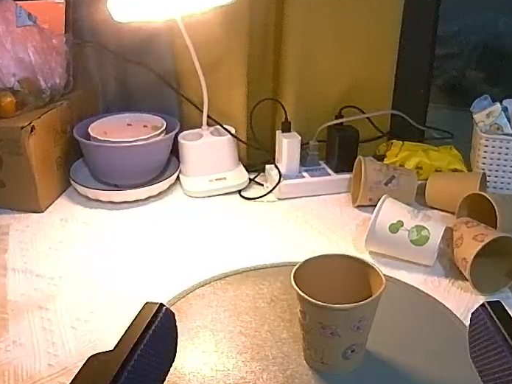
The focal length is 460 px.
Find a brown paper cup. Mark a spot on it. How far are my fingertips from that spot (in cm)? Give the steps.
Where the fingertips would meet: at (326, 309), depth: about 12.9 cm
Brown paper cup: at (338, 322), depth: about 32.4 cm
Forward = object depth - fingertip depth = 32.4 - 12.9 = 19.5 cm
Right of the fingertips: about 1.1 cm
Down from the fingertips: about 6.5 cm
Straight-line distance = sqrt(forward^2 + right^2 + down^2) = sqrt(19.5^2 + 1.1^2 + 6.5^2) = 20.6 cm
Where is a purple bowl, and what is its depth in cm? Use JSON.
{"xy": [127, 150], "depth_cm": 58.1}
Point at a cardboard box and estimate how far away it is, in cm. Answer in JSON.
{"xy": [5, 158], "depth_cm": 50.1}
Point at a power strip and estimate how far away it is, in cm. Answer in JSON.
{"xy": [306, 184], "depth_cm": 66.5}
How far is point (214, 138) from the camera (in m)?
0.665
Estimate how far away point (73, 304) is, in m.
0.398
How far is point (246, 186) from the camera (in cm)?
68.8
